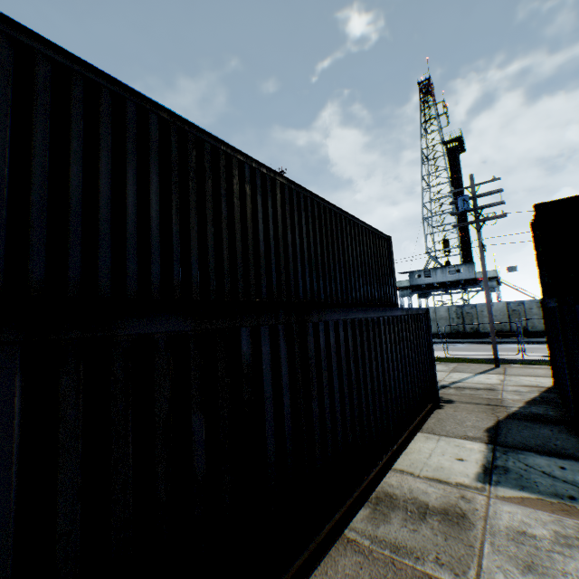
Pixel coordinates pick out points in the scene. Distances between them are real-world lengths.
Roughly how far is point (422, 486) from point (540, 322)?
2900 cm

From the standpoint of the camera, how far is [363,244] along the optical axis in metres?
9.54

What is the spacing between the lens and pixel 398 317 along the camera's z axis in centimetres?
696

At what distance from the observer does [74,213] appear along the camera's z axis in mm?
3141

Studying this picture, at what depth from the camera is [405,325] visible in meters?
7.36

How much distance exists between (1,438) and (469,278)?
37555mm

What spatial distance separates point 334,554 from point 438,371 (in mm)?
12418

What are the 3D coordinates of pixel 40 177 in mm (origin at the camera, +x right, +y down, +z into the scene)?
(-2529, -1134, 2938)

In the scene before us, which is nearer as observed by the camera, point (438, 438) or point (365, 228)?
point (438, 438)

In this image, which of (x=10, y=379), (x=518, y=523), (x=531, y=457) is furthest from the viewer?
(x=531, y=457)

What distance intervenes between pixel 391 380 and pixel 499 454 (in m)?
2.43

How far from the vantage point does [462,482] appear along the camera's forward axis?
4.84 meters

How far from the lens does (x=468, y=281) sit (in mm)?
33375

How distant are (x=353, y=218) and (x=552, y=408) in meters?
7.73

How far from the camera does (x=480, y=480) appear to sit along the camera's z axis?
15.9 feet

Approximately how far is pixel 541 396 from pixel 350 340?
8554 mm

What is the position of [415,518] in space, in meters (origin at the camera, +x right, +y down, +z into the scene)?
(1.77, 3.22, 4.06)

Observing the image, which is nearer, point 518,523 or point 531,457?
point 518,523

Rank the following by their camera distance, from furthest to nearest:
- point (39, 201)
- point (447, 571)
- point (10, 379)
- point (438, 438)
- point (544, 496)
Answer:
point (438, 438) > point (544, 496) > point (447, 571) > point (39, 201) > point (10, 379)

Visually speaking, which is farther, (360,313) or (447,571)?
(360,313)

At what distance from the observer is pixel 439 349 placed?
2352 centimetres

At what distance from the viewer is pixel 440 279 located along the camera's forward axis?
34000 mm

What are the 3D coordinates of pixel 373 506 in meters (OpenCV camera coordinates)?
(1.27, 3.28, 4.38)
